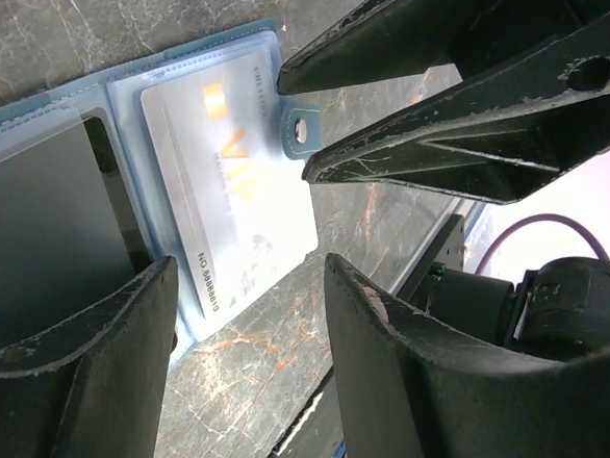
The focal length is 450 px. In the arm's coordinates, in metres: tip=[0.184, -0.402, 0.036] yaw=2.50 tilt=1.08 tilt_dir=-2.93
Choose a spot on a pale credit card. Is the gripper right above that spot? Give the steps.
Pale credit card: at (236, 187)
Spot straight below the gripper: (217, 258)
Offset right in the picture ≈ 0.008 m
Offset up in the picture ≈ 0.024 m
Picture right, in the arm's axes = (cos(yaw), sin(yaw)) = (cos(2.50), sin(2.50)) = (-0.801, 0.598)
Picture up, in the arm's axes = (-sin(yaw), cos(yaw)) = (-0.598, -0.801)
Move = offset right × picture right + offset up × picture up = 0.008 × (-0.801, 0.598) + 0.024 × (-0.598, -0.801) = (-0.021, -0.014) m
Target = tip + move = (0.184, -0.402) + (-0.021, -0.014) = (0.163, -0.416) m
Distance to move = √((-0.021)² + (-0.014)²) = 0.025 m
Lined up (within 0.02 m)? 0.025 ≥ 0.02, so no
